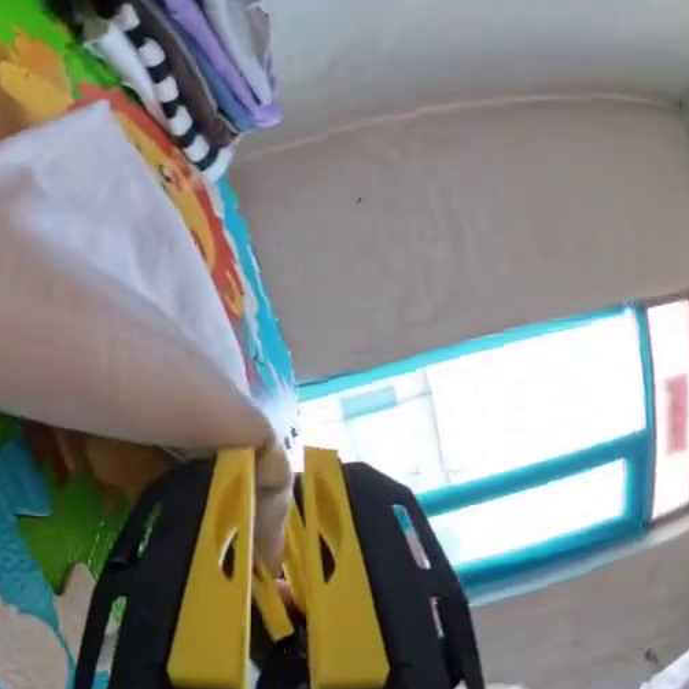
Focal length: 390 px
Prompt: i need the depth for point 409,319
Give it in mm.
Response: 1769mm or so.

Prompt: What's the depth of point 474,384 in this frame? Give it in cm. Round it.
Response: That's 183cm.

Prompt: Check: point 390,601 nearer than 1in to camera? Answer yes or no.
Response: No.

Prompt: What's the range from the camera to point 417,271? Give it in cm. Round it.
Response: That's 177cm.

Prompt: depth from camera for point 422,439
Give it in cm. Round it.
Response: Approximately 192cm.

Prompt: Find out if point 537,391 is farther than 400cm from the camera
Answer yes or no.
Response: No.

